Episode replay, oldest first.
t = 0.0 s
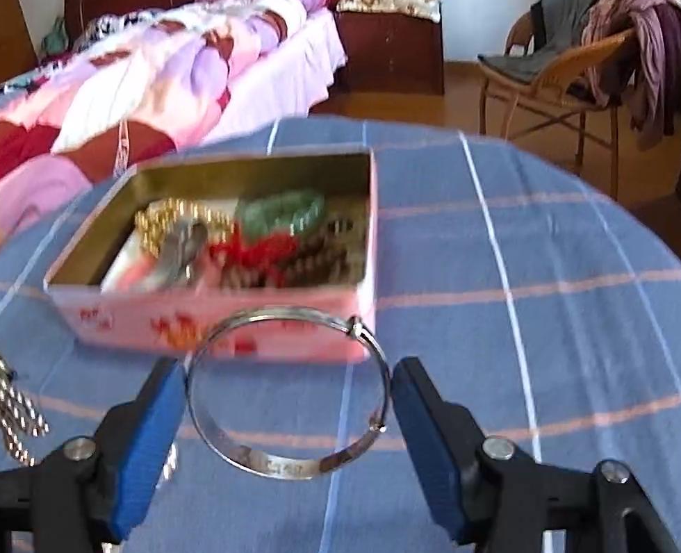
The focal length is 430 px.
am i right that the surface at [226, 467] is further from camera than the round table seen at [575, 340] No
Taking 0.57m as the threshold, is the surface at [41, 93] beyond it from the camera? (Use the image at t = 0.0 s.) Yes
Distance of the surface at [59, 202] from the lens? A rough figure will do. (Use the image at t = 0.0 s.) 0.54m
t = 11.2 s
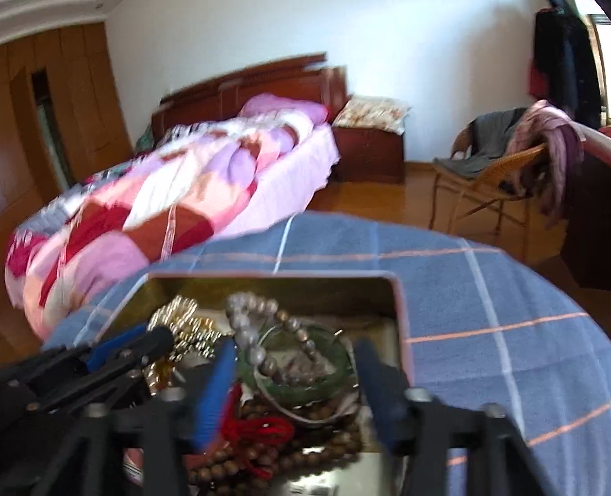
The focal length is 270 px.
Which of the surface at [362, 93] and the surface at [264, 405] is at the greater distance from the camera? The surface at [362, 93]
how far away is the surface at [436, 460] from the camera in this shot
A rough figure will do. 0.04m
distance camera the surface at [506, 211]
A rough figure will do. 1.16m
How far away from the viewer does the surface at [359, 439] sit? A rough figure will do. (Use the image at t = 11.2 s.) 0.12m
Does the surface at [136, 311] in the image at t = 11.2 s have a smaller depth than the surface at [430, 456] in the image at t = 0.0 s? No
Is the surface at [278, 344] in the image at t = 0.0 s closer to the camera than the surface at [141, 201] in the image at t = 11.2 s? Yes
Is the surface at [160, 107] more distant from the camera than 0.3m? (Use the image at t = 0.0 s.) Yes
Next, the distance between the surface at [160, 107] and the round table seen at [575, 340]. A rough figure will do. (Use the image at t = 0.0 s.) 0.81m
